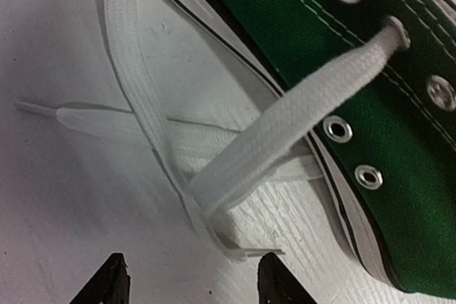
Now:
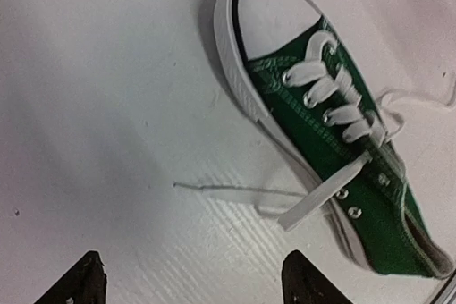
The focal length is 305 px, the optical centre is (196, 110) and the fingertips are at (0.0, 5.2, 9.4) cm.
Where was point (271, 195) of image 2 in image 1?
[195, 131]
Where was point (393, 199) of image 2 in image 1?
out of view
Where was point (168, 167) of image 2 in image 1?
[7, 74]
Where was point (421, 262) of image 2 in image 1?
out of view
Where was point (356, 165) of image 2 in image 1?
[369, 55]
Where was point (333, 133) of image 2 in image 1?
out of view
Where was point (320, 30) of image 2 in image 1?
out of view
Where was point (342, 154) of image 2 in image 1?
[336, 31]
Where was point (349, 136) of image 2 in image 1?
out of view
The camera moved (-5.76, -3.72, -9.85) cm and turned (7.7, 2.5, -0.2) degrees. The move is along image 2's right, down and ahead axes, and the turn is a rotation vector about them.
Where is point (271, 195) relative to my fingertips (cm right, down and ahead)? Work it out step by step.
Match in image 1: (195, 131)
Lens distortion: small
With the camera's turn undone = (195, 131) rotated by (-7.7, -2.5, 0.2) degrees = (181, 173)
Shift in x = 181 - 271 = -90 px
Pixels from centre = 181 - 196 = -15 px
Depth = (focal length * move right - pixels from centre * move ahead) / shift = (305 * (-5.76) - (-15) * (-9.85)) / (-90) = (-1756.8 - 147.75) / (-90) = -1904.55 / (-90) = 21.2 cm
Right of the camera ≈ 5.4 cm
Down from the camera ≈ 6.2 cm
From the fingertips = (right, down, depth) - fingertips = (5.4, 6.2, 21.2) - (0.0, 5.2, 9.4) = (5.4, 1.0, 11.8) cm
Between the fingers? no
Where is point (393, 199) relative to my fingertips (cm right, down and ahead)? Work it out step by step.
Match in image 1: out of view, so can't triangulate
Depth ≈ 15.7 cm
Right of the camera ≈ 12.3 cm
Down from the camera ≈ 5.5 cm
From the fingertips = (right, down, depth) - fingertips = (12.3, 5.5, 15.7) - (0.0, 5.2, 9.4) = (12.3, 0.3, 6.3) cm
Between the fingers? no
